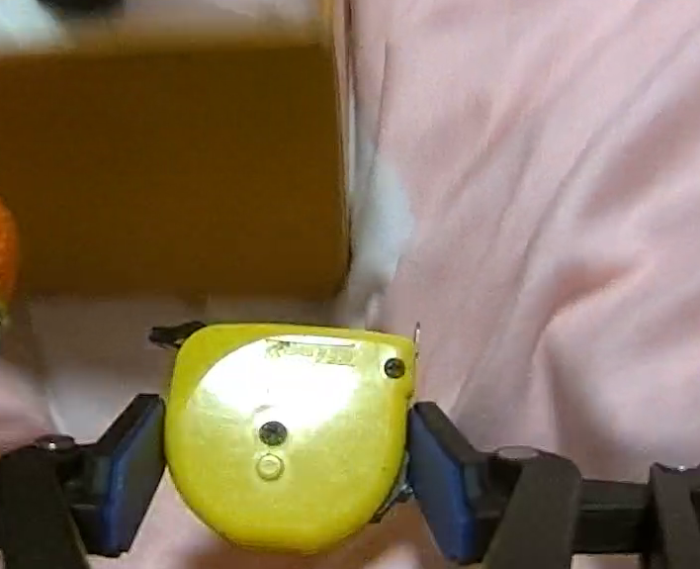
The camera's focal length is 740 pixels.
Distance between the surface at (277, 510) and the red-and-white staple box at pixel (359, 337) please Red-and-white staple box not found.
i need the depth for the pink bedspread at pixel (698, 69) 0.171 metres.
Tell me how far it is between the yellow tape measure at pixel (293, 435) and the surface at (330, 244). 0.110 metres.
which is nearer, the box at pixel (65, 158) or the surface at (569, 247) The surface at (569, 247).
